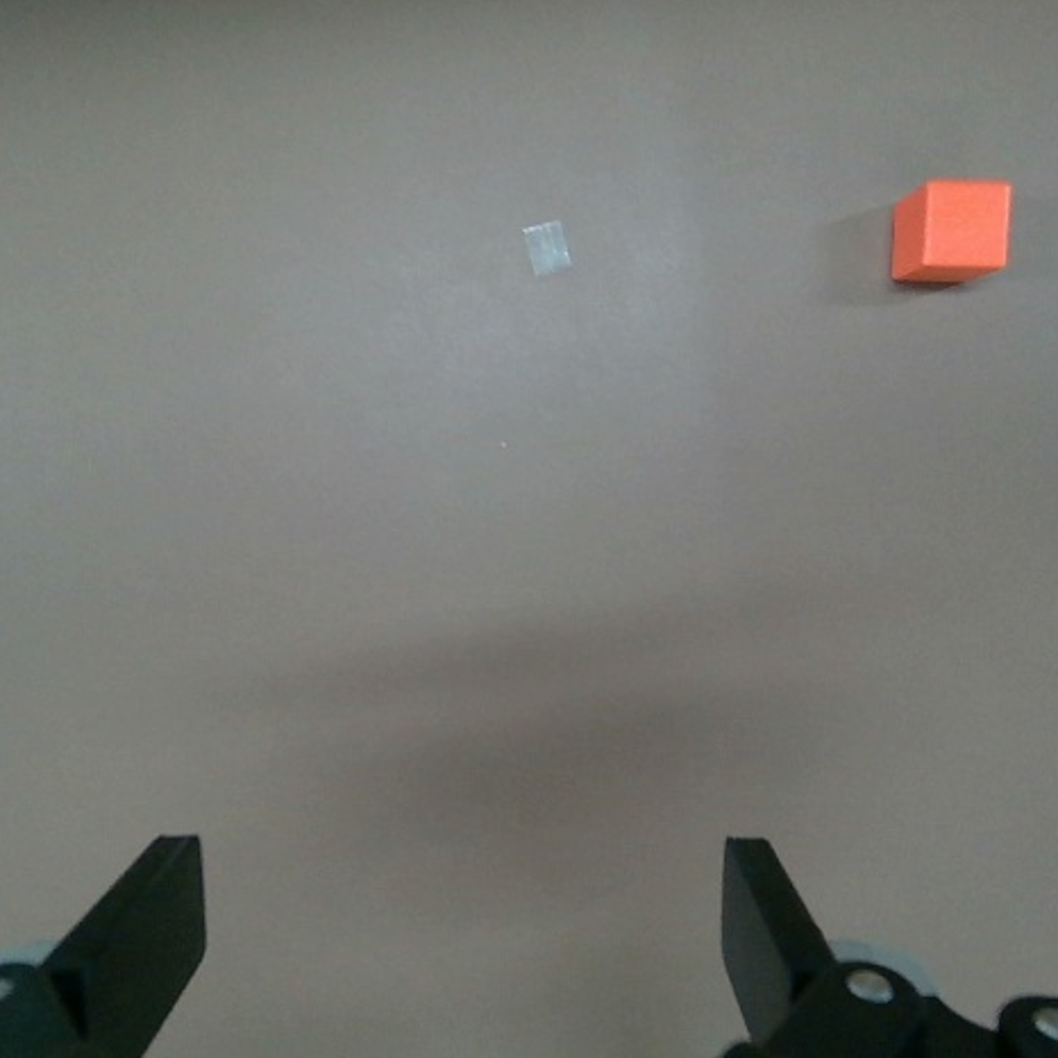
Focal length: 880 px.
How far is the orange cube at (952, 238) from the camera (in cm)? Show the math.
Real span ≈ 5.7 cm
Edge pixels: (952, 180), (952, 280)
Span in the image = 280 − 180 = 100 px
Depth = focal length × real span ÷ span in the image = 880 × 5.7 ÷ 100 = 50.2 cm
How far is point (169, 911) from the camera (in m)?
0.136
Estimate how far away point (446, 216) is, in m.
0.556
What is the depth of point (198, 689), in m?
0.588
